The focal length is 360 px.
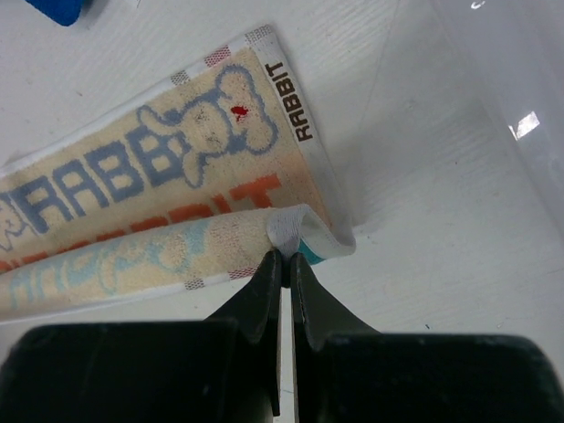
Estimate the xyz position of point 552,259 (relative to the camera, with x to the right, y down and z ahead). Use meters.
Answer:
(0.153, 0.027, 0.196)

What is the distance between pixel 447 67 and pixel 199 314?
0.829 ft

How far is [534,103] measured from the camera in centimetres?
16.9

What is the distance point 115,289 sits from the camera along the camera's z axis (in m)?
0.21

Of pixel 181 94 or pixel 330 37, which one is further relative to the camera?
pixel 181 94

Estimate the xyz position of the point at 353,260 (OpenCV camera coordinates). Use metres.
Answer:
(0.047, 0.032, 0.235)

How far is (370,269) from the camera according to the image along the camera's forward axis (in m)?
0.23

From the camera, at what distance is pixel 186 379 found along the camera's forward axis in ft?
0.10

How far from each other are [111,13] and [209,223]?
0.474 ft

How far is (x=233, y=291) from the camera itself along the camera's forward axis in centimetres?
27.9

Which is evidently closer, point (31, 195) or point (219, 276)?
point (219, 276)

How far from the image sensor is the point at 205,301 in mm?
289

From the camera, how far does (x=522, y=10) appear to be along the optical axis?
15.6 centimetres

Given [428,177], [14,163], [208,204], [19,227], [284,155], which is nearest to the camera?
[428,177]

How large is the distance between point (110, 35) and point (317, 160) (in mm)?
147

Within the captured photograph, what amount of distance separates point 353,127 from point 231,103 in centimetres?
7.4

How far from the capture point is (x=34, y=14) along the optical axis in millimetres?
231

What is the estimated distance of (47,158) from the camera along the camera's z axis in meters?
0.28

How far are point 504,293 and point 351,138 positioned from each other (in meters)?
0.13

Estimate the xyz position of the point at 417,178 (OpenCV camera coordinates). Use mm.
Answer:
(76, -18, 200)

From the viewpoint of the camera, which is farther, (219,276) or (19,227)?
(19,227)

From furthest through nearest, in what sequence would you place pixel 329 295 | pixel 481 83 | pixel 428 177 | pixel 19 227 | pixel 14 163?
pixel 19 227 → pixel 14 163 → pixel 428 177 → pixel 481 83 → pixel 329 295

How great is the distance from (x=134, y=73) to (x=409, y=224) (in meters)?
0.19
